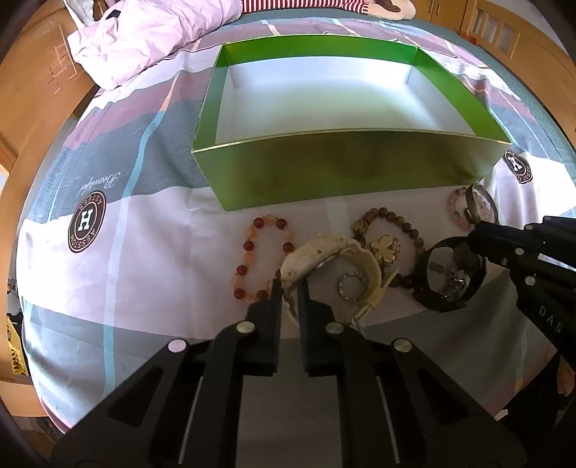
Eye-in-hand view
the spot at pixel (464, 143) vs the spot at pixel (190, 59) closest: the spot at pixel (464, 143)
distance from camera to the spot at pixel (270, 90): 24.9 cm
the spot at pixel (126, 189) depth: 19.6 cm
